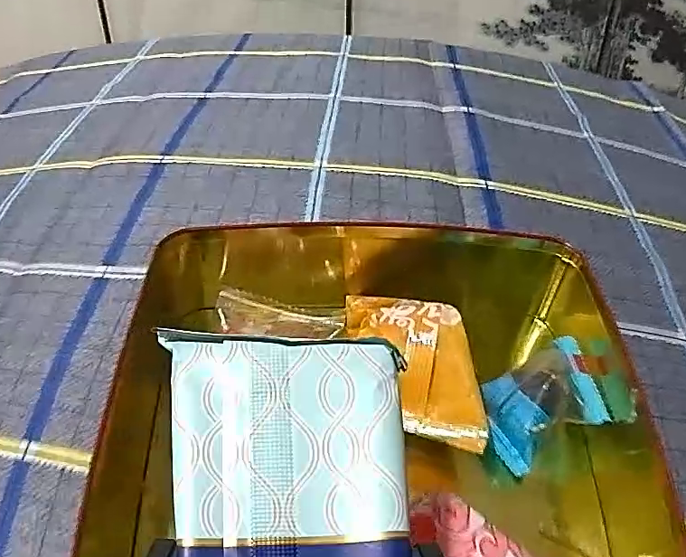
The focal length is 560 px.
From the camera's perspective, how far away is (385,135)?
1.265 ft

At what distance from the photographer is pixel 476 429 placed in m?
0.184

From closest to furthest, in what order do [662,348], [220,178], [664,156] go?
[662,348] < [220,178] < [664,156]

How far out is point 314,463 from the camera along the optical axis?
10.3 cm

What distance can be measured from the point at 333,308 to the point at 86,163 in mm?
231

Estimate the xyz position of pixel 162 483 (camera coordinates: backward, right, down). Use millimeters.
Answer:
(-185, -66, 73)

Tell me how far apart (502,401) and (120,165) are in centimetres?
28.9

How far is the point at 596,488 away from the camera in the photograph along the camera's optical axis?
191mm

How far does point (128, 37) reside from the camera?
1.047 m

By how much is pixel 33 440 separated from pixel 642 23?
1181 mm

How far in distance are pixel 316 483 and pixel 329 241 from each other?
0.447 ft

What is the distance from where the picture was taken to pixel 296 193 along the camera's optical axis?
0.326 m

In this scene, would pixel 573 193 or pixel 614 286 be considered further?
pixel 573 193

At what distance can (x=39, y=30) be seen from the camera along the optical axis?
103.2 centimetres

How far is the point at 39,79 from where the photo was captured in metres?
0.512

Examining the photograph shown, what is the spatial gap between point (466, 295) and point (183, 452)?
0.171 metres

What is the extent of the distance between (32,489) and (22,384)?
0.057 m

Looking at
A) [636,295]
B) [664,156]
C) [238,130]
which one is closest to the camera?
[636,295]

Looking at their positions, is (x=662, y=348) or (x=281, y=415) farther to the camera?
(x=662, y=348)

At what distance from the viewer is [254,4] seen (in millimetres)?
998

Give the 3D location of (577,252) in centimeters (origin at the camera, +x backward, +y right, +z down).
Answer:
(-22.1, 9.8, -1.5)

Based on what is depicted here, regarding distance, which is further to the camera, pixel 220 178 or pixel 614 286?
pixel 220 178

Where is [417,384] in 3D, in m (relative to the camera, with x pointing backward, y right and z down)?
(-0.193, 0.026, 0.037)
